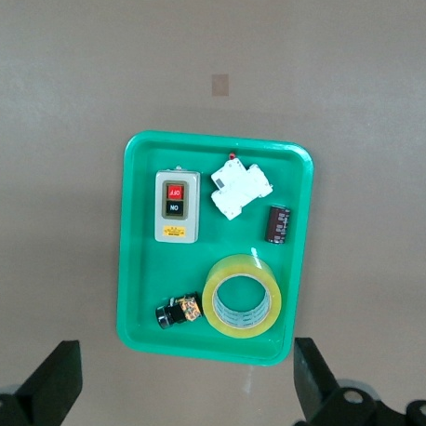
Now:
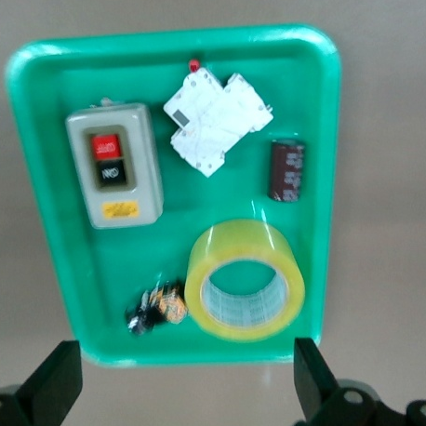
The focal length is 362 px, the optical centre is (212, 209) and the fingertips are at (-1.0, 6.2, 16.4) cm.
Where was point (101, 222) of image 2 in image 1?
[161, 237]
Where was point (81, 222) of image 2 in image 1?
[142, 241]
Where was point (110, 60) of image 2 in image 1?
[185, 146]
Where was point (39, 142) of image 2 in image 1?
[133, 185]
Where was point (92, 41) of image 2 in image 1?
[178, 135]
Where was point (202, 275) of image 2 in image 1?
[216, 283]
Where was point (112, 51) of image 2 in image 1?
[188, 142]
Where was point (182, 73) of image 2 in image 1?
[224, 159]
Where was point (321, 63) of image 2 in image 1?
[303, 165]
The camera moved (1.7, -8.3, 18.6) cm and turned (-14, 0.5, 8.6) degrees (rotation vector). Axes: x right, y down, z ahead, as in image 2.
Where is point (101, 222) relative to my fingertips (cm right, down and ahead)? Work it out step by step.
Same point in image 1: (161, 237)
Lens distortion: small
With the camera's turn undone = (161, 237) rotated by (14, -0.5, -8.6) degrees = (155, 156)
Shift in y = 156 − 222 = -66 px
Pixels from centre = 156 − 209 = -53 px
Depth = (focal length × move down − pixels from centre × move ahead) / shift = (362 × (-8.3) − (-53) × 18.6) / (-66) = (-3004.6 − (-985.8)) / (-66) = -2018.8 / (-66) = 30.6 cm
Right of the camera = (x − centre x) × depth / focal length = (101 − 212) × 30.6 / 362 = -9.4 cm
Down from the camera = (y − centre y) × depth / focal length = (222 − 209) × 30.6 / 362 = 1.1 cm
From the fingertips = (right, down, depth) − fingertips = (-9.4, 1.1, 30.6) − (-1.0, 6.2, 16.4) = (-8.4, -5.1, 14.2) cm
Is that point where the fingertips would close? no
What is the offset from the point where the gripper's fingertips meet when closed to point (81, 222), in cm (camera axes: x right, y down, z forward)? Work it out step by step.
Same point in image 1: (142, 241)
Lens distortion: small
With the camera's turn undone = (142, 241) rotated by (14, -0.5, -8.6) degrees = (137, 163)
Shift in y = 163 − 222 = -59 px
Pixels from centre = 163 − 209 = -46 px
Depth = (focal length × move down − pixels from centre × move ahead) / shift = (362 × (-8.3) − (-46) × 18.6) / (-59) = (-3004.6 − (-855.6)) / (-59) = -2149 / (-59) = 36.4 cm
Right of the camera = (x − centre x) × depth / focal length = (81 − 212) × 36.4 / 362 = -13.2 cm
Down from the camera = (y − centre y) × depth / focal length = (222 − 209) × 36.4 / 362 = 1.3 cm
From the fingertips = (right, down, depth) − fingertips = (-13.2, 1.3, 36.4) − (-1.0, 6.2, 16.4) = (-12.2, -4.9, 20.0) cm
Is that point where the fingertips would close? no
